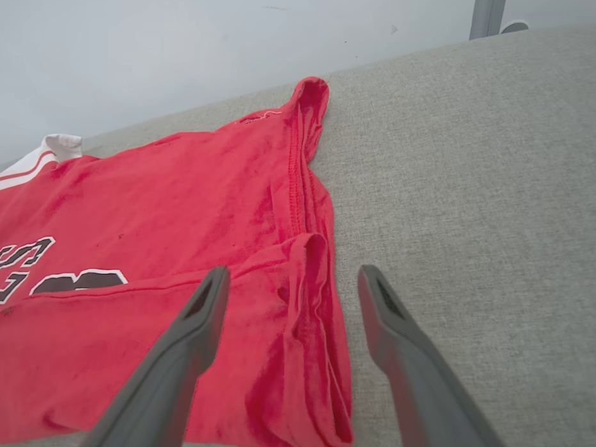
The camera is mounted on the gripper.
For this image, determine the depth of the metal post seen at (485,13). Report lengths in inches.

About 16.7 in

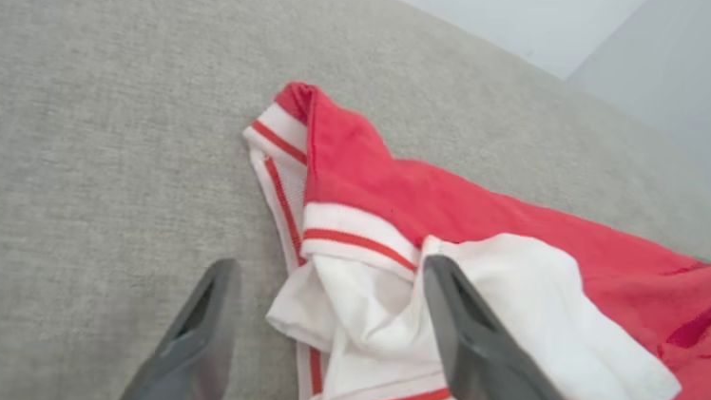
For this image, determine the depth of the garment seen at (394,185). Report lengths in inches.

About 7.2 in

